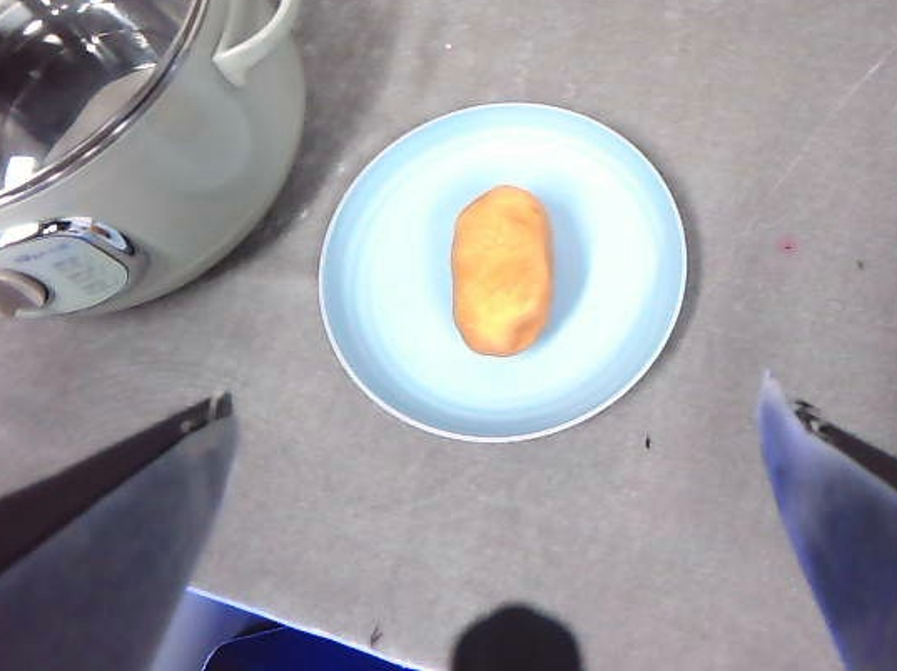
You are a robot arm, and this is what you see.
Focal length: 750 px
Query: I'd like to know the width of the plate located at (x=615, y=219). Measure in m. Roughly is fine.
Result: around 0.20 m
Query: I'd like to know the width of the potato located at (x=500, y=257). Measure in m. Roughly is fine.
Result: around 0.05 m
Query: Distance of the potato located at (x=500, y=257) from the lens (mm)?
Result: around 369 mm
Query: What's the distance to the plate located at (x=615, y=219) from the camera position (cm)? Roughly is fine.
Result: around 42 cm
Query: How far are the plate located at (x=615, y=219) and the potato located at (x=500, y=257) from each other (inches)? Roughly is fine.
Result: around 3 in
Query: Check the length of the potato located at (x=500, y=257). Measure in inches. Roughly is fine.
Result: around 3 in
